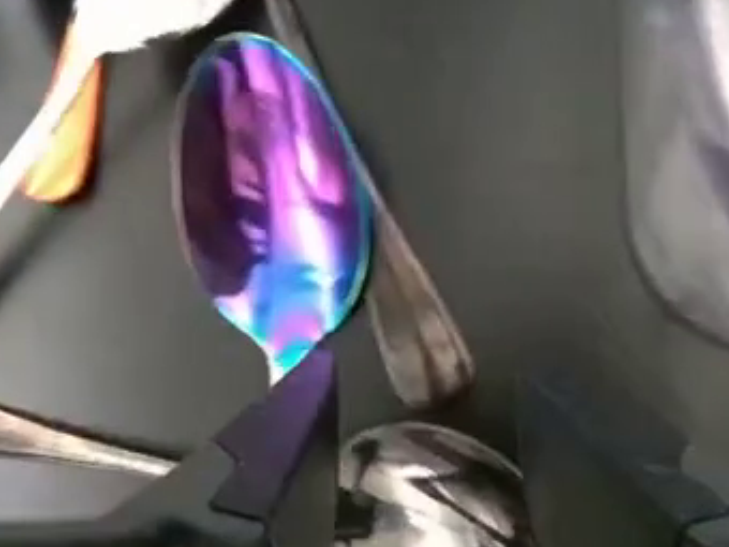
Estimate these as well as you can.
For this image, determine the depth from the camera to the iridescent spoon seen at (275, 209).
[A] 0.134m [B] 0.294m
[A]
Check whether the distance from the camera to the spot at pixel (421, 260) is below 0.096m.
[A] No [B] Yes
[A]
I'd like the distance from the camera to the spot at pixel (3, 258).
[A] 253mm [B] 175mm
[B]
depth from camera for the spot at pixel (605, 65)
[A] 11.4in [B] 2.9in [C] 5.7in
[C]
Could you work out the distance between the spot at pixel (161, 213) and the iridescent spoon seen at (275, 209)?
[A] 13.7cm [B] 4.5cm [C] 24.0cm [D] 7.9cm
[B]
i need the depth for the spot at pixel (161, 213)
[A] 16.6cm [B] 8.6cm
[A]
